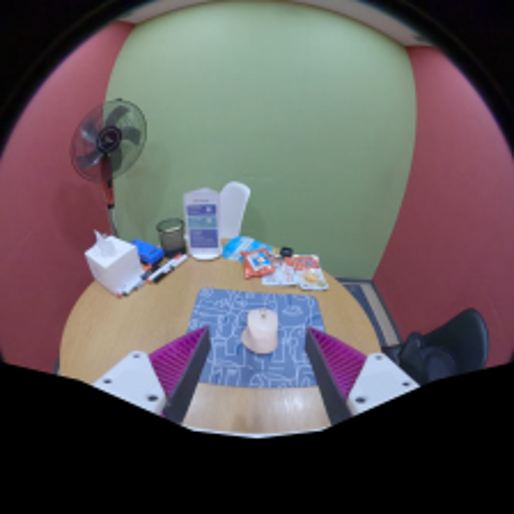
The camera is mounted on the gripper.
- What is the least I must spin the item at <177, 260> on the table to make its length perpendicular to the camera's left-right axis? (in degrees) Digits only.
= 18
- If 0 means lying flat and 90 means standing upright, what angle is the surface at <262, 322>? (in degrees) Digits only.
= 17
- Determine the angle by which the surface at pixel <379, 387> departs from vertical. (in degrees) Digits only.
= 58
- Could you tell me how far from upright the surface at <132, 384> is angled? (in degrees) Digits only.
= 60
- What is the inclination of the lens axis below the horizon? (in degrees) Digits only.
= 34
